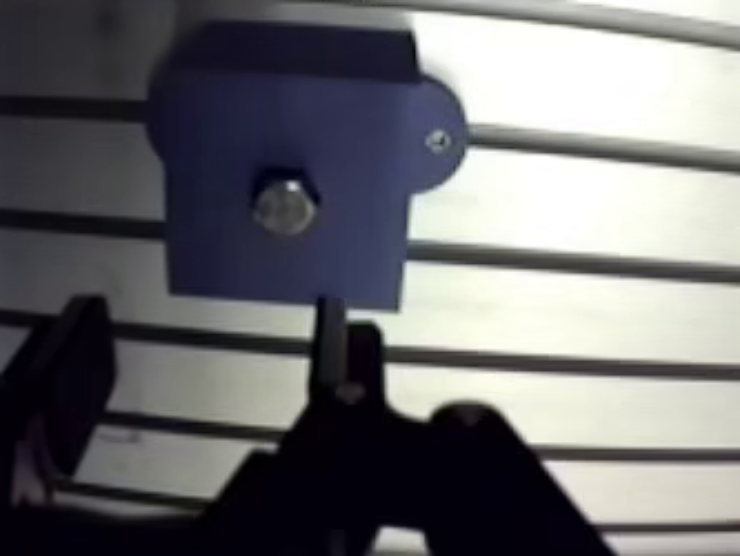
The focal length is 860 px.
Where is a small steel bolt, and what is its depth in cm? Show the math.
Location: (285, 207)
Edges: (254, 206), (316, 206)
Apparent size = 316 - 254 = 62 px
Actual size: about 1.8 cm
Depth = focal length * actual size / apparent size = 860 * 1.8 / 62 = 25.0 cm
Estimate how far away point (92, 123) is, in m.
0.319
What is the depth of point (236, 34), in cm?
28.0
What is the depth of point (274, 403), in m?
0.375
